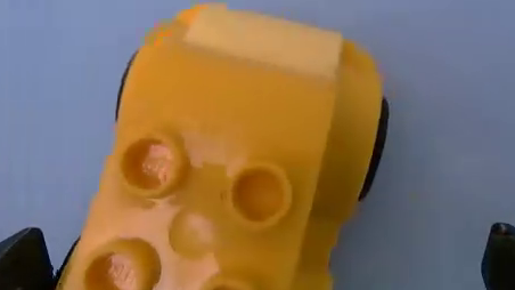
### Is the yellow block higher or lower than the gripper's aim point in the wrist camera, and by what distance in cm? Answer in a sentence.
Viewed through the wrist-mounted camera, the yellow block is displaced vertically from the gripper's boresight by 2.4 cm up.

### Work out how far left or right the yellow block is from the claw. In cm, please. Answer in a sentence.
To line the gripper up with the yellow block, it needs to move 0.9 cm to the left.

